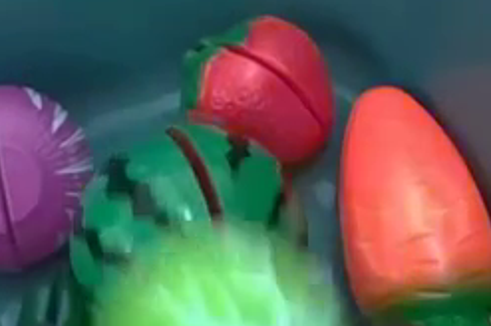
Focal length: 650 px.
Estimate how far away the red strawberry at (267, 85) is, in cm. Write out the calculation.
Real size ≈ 4.6 cm
Edge pixels: (196, 46), (333, 123)
Size in the image = √((333 - 196)² + (123 - 46)²) = 157 px
Depth = focal length · real size / size in the image = 650 · 4.6 / 157 = 19.0 cm
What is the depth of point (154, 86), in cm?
21.2
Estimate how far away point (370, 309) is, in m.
0.165
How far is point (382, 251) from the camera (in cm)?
16.1
